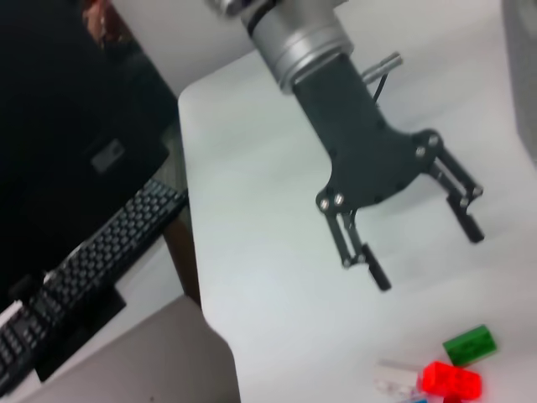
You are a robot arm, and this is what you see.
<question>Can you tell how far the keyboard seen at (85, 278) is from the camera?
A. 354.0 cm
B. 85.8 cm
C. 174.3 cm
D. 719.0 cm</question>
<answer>B</answer>
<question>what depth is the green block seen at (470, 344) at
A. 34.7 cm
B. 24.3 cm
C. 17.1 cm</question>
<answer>A</answer>
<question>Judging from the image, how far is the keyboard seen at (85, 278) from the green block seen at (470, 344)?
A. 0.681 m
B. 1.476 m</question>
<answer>A</answer>
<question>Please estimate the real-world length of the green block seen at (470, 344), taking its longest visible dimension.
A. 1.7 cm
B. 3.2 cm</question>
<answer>B</answer>
